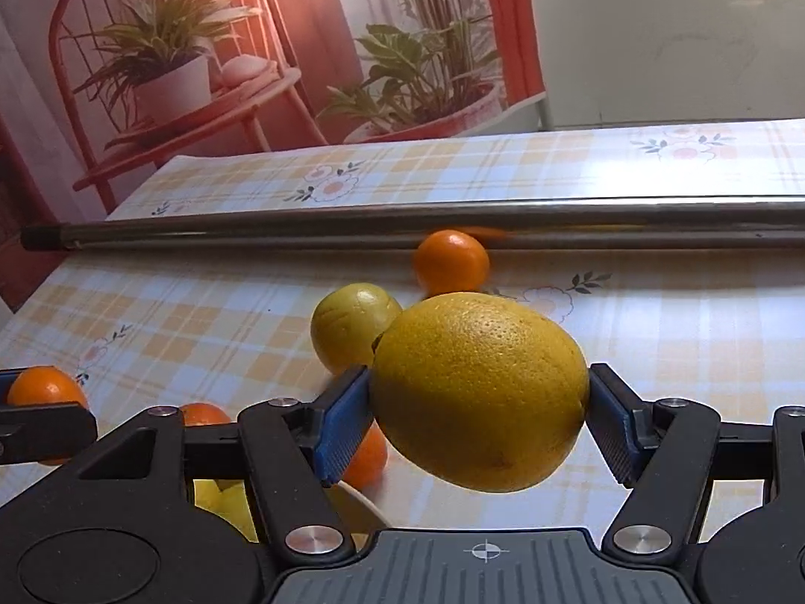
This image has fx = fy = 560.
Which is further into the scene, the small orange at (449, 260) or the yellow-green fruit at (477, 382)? the small orange
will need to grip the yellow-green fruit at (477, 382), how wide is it 5.1 centimeters
